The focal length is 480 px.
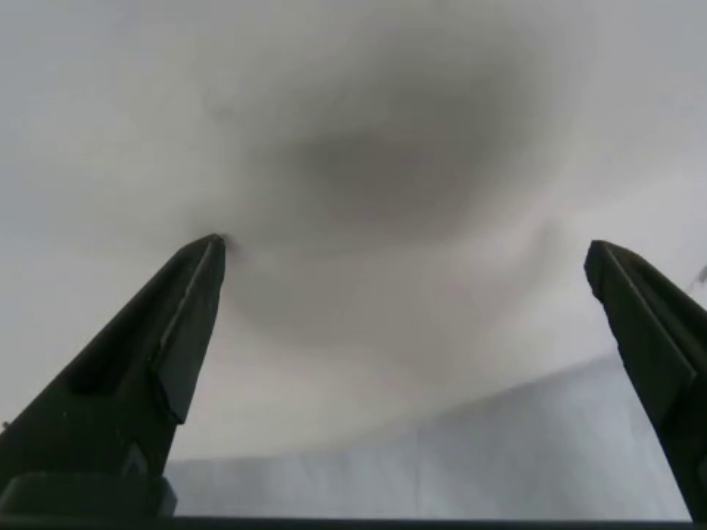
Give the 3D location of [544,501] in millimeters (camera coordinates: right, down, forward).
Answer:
(238, 295, 589)

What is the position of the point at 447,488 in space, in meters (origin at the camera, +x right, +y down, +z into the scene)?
(0.127, 0.301, 0.643)

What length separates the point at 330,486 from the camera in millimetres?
714

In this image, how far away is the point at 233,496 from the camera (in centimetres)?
77.8

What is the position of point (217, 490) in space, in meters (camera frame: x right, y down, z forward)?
(-0.221, 0.368, 0.793)

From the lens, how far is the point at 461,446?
25.64 inches

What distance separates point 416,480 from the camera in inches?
26.17

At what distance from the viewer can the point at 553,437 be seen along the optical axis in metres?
0.606

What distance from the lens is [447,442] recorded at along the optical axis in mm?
659

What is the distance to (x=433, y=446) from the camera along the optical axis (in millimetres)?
665

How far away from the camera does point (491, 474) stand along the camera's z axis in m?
0.624

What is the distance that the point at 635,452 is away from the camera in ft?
1.845
